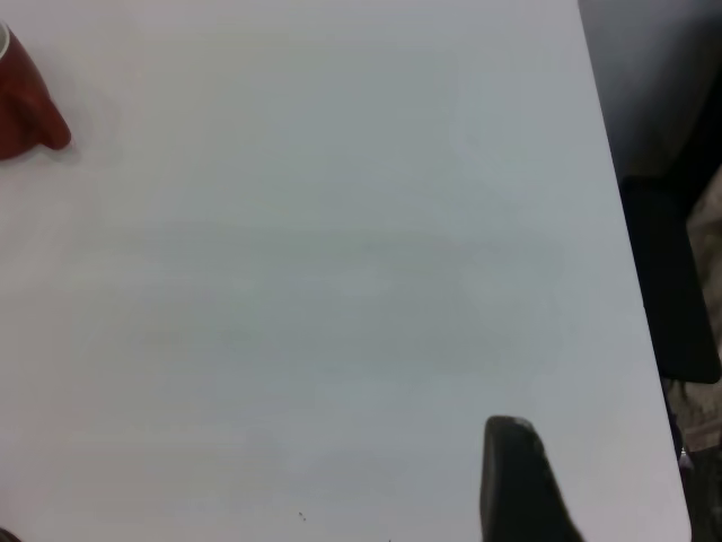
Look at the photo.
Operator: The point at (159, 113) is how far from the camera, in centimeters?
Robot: 56.2
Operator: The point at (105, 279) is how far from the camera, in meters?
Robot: 0.489
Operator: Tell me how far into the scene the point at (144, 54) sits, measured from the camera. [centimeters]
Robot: 59.2
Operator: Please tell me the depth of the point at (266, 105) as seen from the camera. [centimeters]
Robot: 56.8
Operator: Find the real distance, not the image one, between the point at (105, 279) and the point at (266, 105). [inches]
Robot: 7.6
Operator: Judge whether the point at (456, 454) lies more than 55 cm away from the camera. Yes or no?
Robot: no
